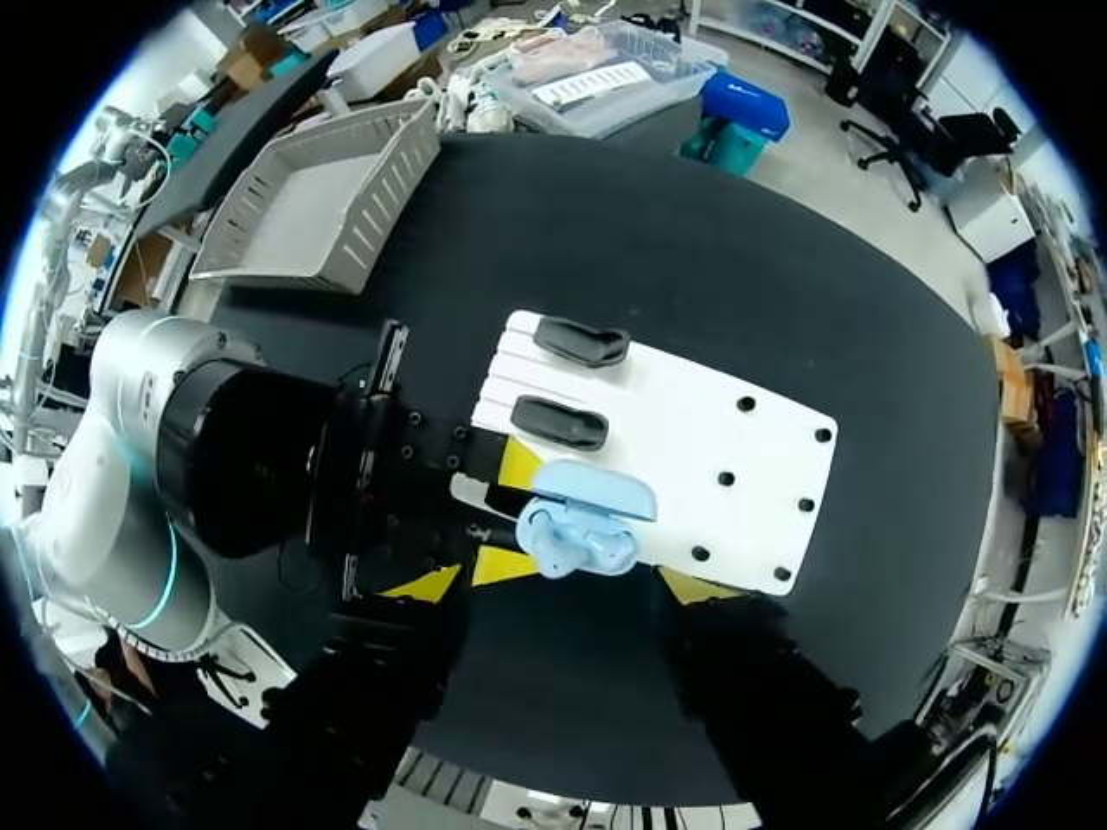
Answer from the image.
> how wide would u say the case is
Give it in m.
Approximately 0.044 meters.
